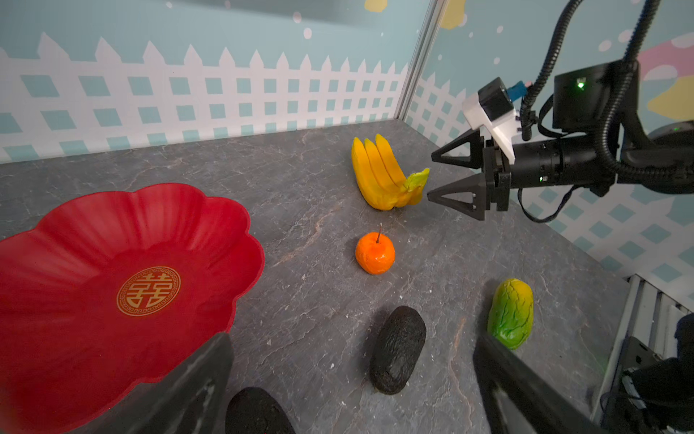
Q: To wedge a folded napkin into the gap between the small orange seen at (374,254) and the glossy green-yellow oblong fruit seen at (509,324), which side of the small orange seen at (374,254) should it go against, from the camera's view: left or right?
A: right
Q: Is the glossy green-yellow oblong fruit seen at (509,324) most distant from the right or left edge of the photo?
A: left
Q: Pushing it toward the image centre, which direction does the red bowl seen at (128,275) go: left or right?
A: right
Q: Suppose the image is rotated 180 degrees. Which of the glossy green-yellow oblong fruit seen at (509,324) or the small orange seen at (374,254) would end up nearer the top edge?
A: the glossy green-yellow oblong fruit
